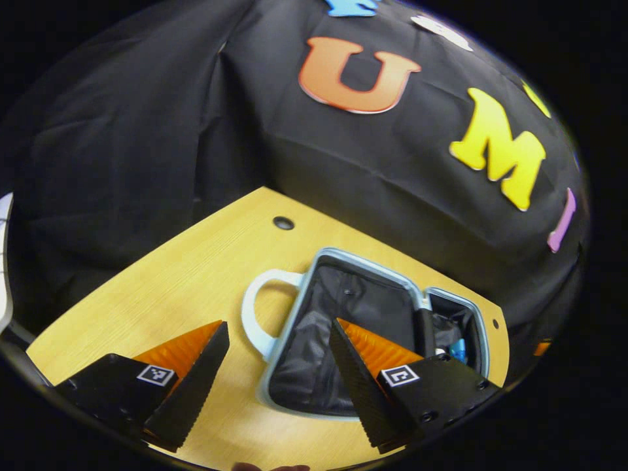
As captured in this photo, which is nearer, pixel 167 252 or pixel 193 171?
pixel 167 252

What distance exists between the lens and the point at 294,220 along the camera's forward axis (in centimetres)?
48.7

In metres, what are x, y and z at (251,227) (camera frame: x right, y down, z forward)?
(-0.124, -0.019, 0.399)

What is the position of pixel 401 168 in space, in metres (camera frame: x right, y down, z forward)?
(0.216, -0.182, 0.449)

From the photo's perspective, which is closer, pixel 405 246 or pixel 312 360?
pixel 312 360

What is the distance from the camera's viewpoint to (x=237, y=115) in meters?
0.436

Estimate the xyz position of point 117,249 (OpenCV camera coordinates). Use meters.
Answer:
(-0.572, 0.046, 0.402)

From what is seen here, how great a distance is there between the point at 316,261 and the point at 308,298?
2.73 inches

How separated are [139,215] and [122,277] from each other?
0.354 meters

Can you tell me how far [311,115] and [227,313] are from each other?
499 millimetres

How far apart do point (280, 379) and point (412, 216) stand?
50.4 centimetres

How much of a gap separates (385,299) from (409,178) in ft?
1.084

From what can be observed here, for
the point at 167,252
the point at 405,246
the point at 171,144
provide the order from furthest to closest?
the point at 405,246
the point at 171,144
the point at 167,252

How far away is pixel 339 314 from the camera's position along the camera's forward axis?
0.259 meters

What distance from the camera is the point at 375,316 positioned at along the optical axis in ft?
0.919

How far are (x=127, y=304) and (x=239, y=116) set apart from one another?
0.536m

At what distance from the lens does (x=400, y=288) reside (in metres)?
0.345

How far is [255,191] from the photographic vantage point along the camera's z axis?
526 mm

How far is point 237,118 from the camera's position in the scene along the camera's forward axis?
44.2cm

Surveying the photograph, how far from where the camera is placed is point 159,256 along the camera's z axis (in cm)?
24.3

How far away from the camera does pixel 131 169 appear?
33.4cm

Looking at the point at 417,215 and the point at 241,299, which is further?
the point at 417,215

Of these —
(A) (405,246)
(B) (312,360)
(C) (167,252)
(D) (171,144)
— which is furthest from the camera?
(A) (405,246)
